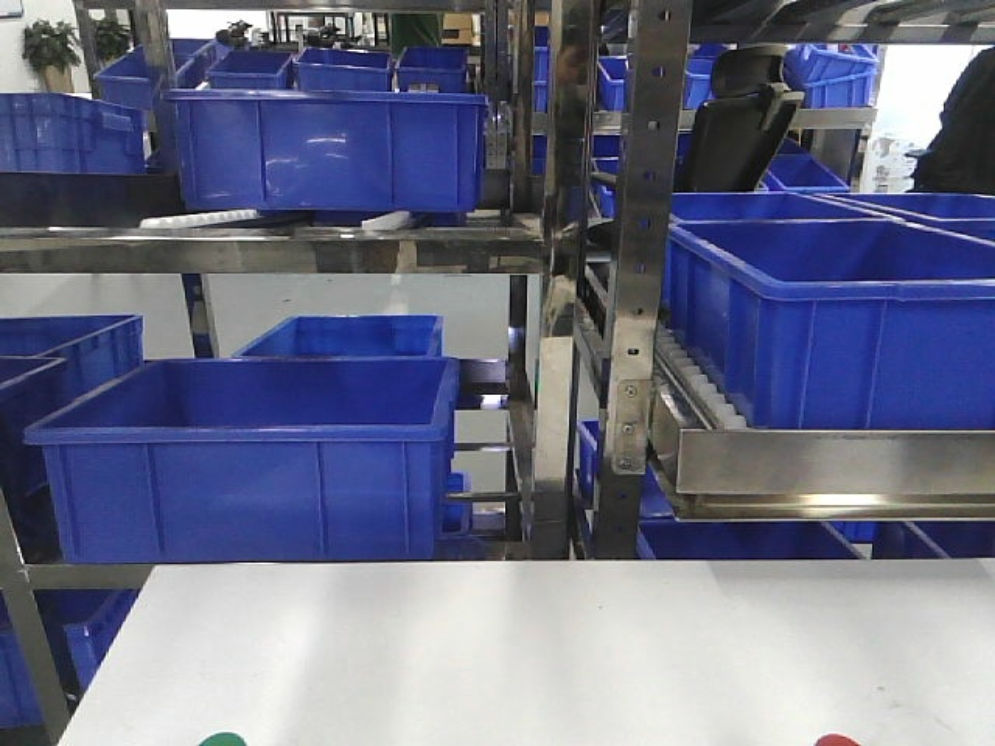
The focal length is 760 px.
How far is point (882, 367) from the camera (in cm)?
75.7
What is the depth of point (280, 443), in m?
0.88
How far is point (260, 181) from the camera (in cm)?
116.3
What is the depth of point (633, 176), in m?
0.77
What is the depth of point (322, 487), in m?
0.89
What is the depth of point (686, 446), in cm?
75.9
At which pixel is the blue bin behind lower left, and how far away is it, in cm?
(338, 334), 161.2 cm
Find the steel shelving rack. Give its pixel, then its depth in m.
(698, 471), 0.770 m
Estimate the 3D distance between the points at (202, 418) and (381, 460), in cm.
48.2
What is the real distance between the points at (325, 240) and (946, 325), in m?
0.62
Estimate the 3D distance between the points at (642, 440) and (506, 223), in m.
0.70
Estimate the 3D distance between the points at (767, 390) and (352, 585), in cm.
47.7
